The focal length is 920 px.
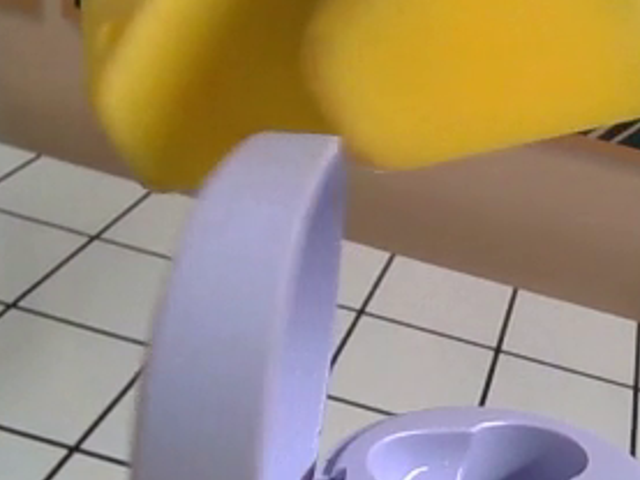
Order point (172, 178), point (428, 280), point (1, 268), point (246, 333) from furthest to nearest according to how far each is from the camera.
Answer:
point (428, 280) > point (1, 268) > point (172, 178) > point (246, 333)

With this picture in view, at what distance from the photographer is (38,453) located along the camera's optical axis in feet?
1.633

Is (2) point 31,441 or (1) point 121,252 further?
(1) point 121,252

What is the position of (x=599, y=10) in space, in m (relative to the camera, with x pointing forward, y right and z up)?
(0.087, 0.027, 0.022)

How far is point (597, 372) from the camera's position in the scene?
61.4 cm

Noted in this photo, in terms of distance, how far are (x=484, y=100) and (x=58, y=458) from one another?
1.480 feet

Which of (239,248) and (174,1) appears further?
(174,1)

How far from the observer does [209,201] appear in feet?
0.232

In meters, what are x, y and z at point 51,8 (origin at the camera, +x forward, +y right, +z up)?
(0.790, -0.208, 0.182)

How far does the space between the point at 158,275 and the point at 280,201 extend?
598mm

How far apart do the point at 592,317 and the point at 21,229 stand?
1.379 ft

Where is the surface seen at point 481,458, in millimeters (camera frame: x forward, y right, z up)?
(94, 17, -23)

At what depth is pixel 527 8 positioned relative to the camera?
0.284 ft

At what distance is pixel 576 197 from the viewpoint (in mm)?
725

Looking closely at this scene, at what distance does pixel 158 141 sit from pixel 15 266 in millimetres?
560

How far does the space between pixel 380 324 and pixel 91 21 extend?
0.517 m

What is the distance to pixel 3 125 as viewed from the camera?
867 millimetres

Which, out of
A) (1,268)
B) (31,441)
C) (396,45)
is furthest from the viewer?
(1,268)

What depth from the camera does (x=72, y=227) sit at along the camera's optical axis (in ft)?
2.311

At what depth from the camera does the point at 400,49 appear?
88mm

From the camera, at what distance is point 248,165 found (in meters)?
0.075

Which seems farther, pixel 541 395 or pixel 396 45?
pixel 541 395

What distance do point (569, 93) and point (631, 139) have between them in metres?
0.643
